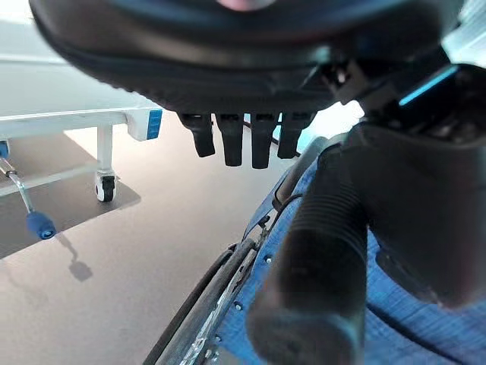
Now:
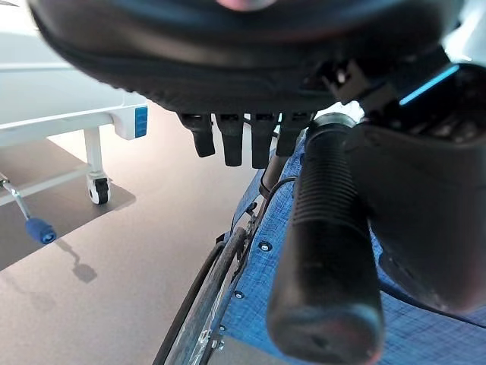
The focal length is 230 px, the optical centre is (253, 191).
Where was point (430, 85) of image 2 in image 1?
on the gripper
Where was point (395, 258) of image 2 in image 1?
on the gripper
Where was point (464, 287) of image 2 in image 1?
on the gripper
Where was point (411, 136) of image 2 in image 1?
on the gripper
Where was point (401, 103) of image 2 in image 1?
on the gripper
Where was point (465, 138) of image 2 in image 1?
on the gripper
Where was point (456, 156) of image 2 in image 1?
on the gripper
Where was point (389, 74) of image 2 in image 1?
on the gripper
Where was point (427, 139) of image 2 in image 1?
on the gripper
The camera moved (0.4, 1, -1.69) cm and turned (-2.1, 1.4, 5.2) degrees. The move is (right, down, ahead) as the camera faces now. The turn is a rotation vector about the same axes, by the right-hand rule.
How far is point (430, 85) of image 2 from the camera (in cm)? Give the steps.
Same point in image 1: it moves with the camera, so can't triangulate
Depth ≈ 4.7 cm
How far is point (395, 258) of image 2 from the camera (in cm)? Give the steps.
Same point in image 1: it moves with the camera, so can't triangulate
Depth ≈ 6.3 cm
